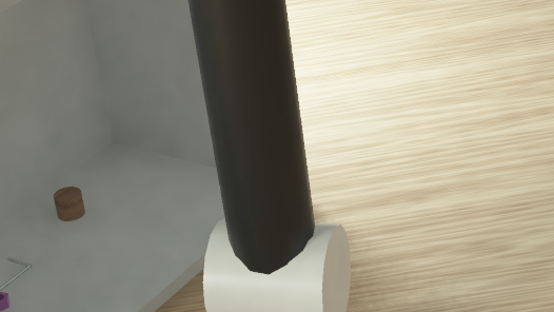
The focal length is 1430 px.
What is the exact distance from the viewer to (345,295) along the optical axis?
0.989 meters

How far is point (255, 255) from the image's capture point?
93.3cm

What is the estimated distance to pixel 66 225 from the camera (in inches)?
51.52

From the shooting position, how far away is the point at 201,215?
1.296 meters

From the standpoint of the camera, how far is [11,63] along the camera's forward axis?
1.295 meters

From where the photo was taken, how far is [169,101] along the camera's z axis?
4.471 ft

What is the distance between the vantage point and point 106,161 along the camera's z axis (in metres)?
1.405

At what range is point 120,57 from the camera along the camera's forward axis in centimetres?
137.2

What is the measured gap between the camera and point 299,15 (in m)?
1.687
